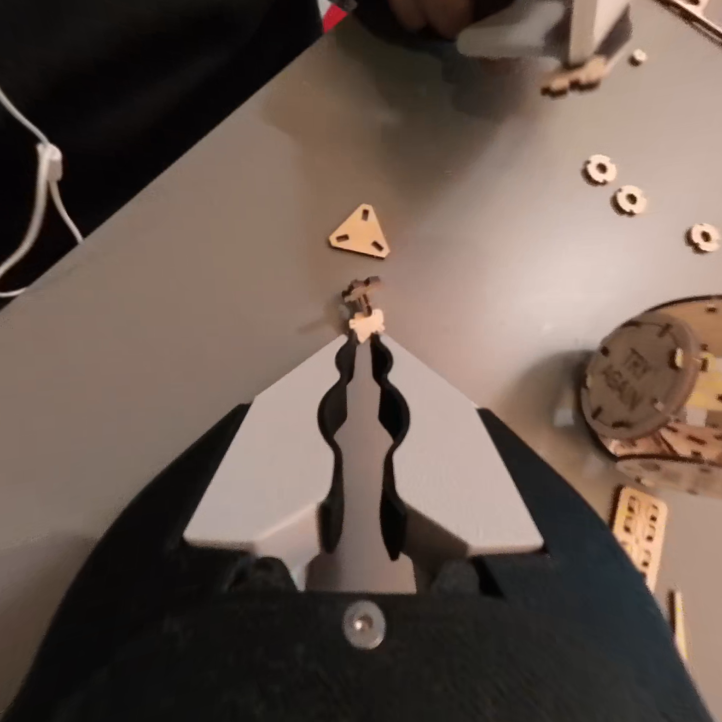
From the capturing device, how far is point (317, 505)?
0.227 feet

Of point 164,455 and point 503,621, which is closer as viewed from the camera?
point 503,621

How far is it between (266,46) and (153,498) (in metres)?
0.242

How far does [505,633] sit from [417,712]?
0.049 feet

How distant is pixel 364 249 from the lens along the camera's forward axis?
0.182m

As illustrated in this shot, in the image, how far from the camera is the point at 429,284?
18.6cm

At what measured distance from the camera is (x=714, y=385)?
6.32 inches

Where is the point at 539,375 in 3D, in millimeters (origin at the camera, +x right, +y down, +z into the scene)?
(90, 8, 183)

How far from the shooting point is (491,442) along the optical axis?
83 millimetres

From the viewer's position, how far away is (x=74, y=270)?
0.544ft

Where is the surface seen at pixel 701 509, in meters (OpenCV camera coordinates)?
(0.168, 0.073, 0.178)

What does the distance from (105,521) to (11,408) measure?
0.059 m

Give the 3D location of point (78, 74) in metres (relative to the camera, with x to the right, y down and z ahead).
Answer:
(-0.117, -0.119, 0.159)

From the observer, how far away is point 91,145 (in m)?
0.173

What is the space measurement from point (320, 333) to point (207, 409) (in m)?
0.060

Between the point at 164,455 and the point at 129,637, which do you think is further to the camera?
the point at 164,455

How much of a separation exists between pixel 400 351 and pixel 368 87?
0.170 metres

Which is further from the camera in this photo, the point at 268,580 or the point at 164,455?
the point at 164,455

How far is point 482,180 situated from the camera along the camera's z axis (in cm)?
20.2

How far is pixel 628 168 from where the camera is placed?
21.6 centimetres

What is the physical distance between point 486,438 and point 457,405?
13 millimetres
